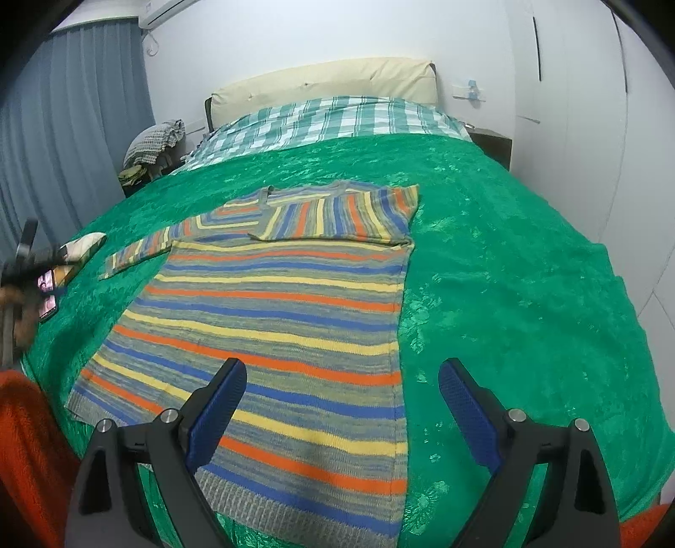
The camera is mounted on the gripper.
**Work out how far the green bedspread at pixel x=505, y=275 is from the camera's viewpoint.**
251 mm

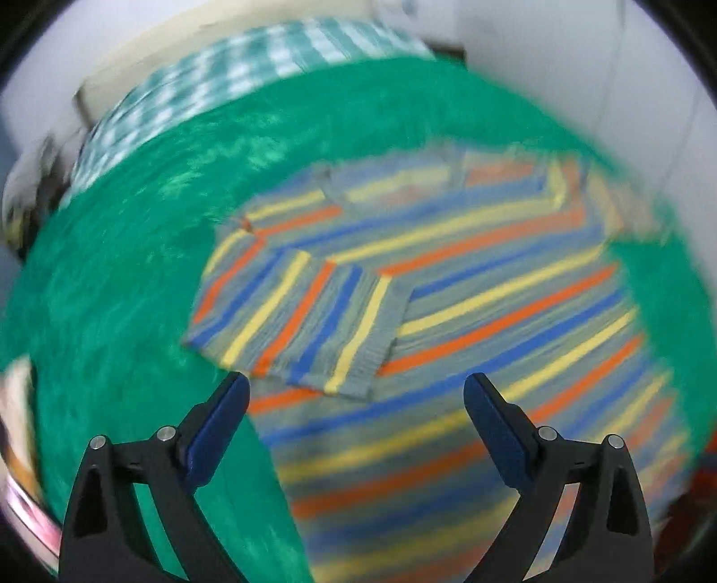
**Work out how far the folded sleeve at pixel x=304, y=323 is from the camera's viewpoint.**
213 mm

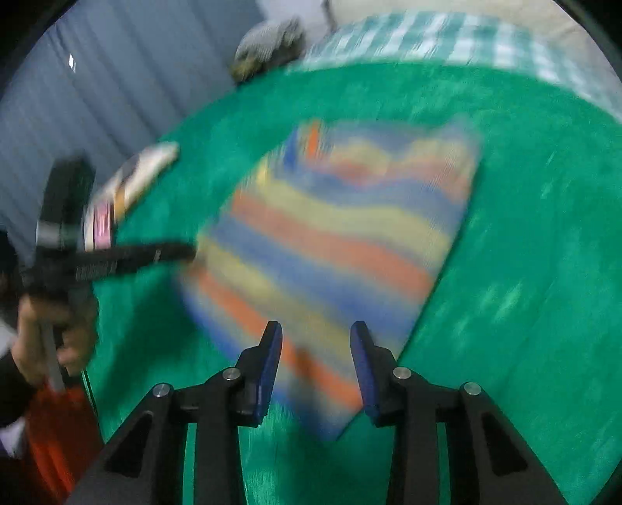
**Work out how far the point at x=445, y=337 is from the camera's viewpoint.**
103 mm

